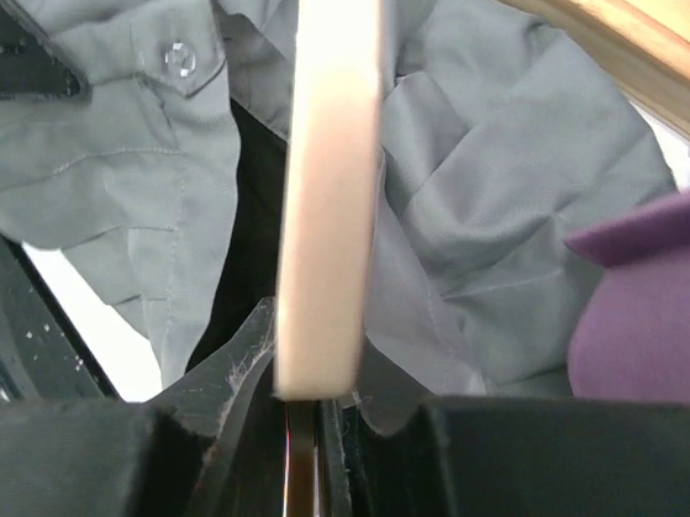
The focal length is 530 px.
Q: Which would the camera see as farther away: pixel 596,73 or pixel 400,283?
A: Pixel 596,73
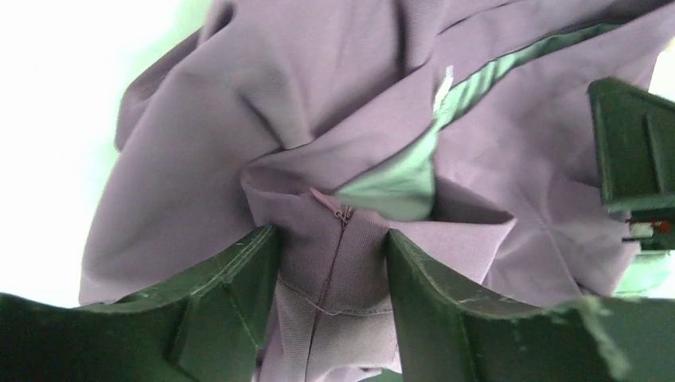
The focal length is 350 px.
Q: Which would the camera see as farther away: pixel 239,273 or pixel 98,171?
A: Pixel 98,171
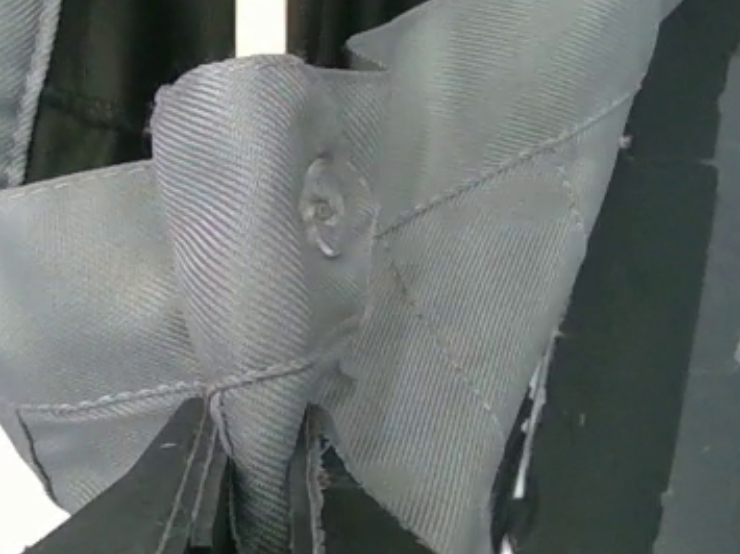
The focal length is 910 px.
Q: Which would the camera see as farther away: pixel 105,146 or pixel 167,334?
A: Pixel 105,146
